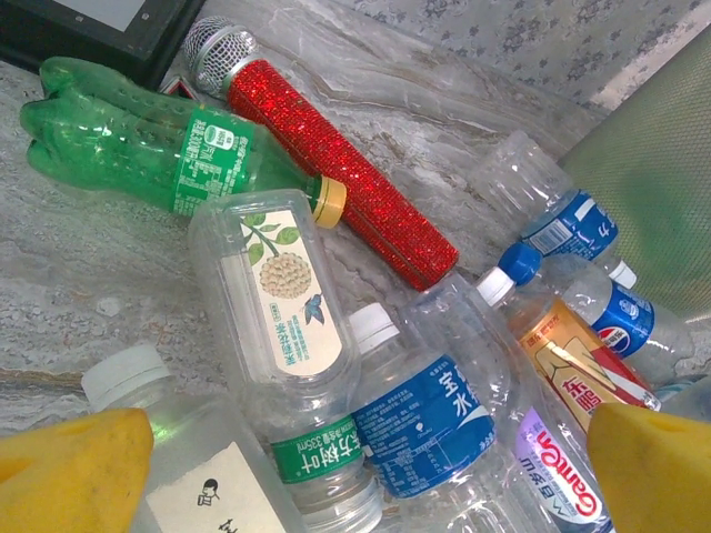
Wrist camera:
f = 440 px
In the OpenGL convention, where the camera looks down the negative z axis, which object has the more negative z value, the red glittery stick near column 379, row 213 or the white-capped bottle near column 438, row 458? the red glittery stick
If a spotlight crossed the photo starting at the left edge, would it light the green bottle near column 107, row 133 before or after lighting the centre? before
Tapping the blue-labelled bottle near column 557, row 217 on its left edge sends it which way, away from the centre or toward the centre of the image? away from the centre
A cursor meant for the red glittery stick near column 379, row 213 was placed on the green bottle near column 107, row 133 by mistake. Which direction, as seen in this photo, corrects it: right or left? right
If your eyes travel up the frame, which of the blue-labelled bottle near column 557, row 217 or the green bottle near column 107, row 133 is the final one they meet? the green bottle
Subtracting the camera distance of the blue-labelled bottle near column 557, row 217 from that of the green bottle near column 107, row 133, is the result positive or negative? negative
